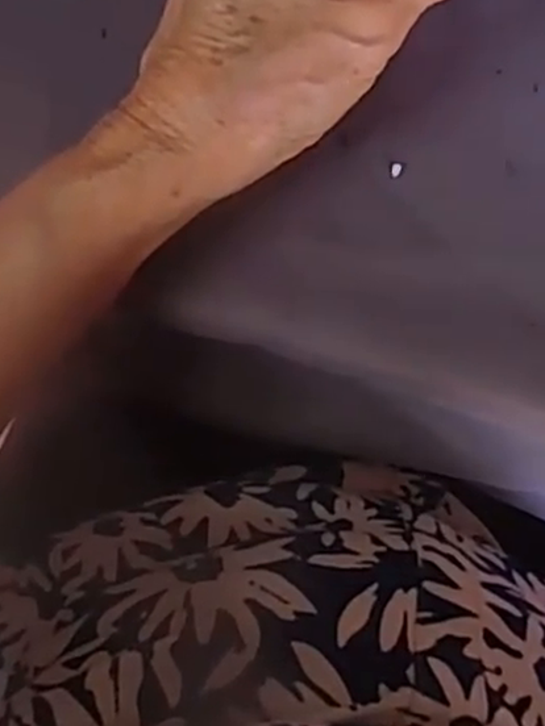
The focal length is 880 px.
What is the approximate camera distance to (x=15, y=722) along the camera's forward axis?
0.283 m

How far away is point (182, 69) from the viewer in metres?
0.230

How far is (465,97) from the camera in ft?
0.967

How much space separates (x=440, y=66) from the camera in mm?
295

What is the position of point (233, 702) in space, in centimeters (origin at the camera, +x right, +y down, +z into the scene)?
(-1.2, 10.6, 27.7)

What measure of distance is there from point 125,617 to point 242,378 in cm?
11.3

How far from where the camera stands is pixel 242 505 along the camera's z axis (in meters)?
0.342

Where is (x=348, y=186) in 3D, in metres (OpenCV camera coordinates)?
(0.025, -0.059, 0.288)

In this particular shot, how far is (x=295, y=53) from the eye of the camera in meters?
0.227

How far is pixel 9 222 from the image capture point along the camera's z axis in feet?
0.785

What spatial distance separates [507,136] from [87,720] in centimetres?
23.5

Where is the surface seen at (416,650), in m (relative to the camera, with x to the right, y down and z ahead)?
(0.046, 0.092, 0.285)

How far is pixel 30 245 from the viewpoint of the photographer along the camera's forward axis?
0.236 meters

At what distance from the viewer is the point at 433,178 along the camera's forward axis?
292 mm
